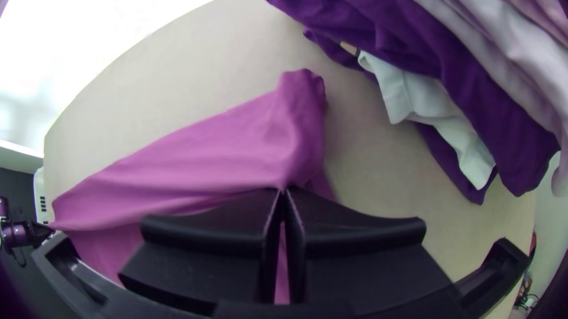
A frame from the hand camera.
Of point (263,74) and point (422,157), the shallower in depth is point (422,157).
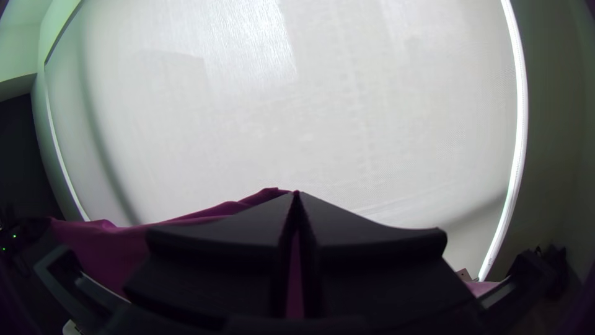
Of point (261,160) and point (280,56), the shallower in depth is point (280,56).
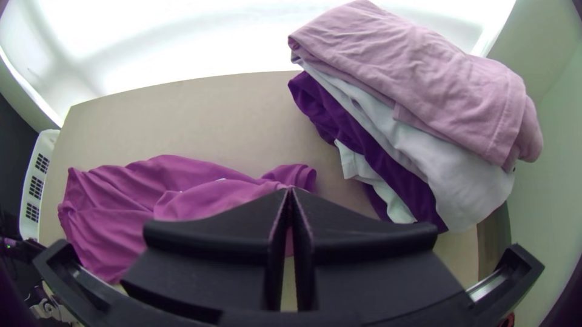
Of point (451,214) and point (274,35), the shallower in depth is point (451,214).
